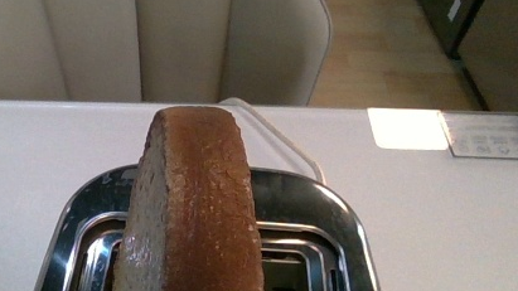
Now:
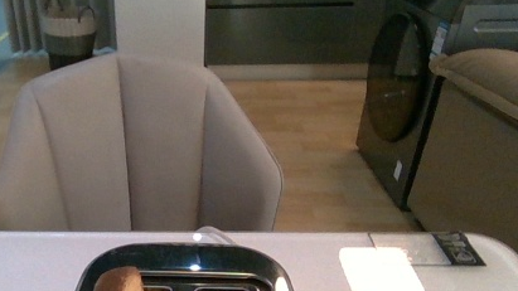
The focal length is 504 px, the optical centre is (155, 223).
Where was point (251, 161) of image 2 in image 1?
[293, 8]
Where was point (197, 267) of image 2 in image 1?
hidden
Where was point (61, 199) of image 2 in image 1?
[55, 54]
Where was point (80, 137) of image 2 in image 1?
out of view
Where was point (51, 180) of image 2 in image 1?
[41, 30]
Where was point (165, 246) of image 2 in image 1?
hidden
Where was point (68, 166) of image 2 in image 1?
[62, 12]
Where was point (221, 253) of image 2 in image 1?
[265, 191]
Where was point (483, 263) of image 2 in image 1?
out of view
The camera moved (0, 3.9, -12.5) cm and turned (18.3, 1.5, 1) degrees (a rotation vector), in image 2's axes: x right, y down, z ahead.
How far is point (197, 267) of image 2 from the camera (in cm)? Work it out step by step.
In image 1: hidden, so can't triangulate
Depth ≈ 34.8 cm
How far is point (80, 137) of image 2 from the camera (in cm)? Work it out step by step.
In image 1: out of view, so can't triangulate
Depth ≈ 86.0 cm
